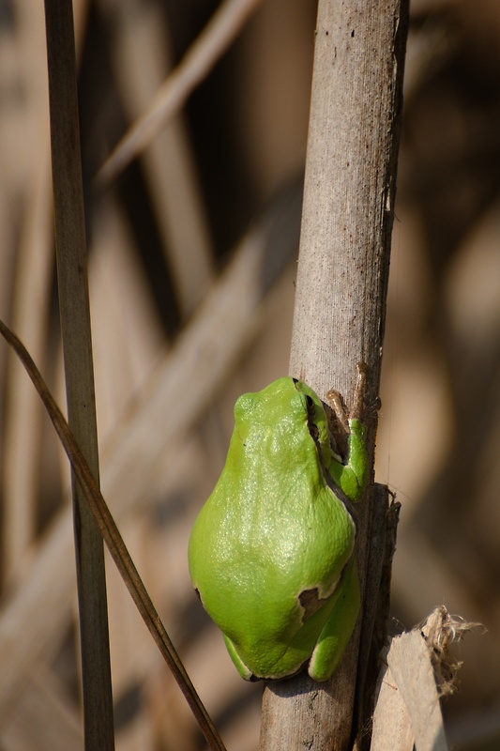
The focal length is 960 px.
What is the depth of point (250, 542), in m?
0.128
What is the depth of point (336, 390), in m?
0.122
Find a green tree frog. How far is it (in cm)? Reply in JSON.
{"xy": [284, 534], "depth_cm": 12.8}
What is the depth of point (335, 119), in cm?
11.7
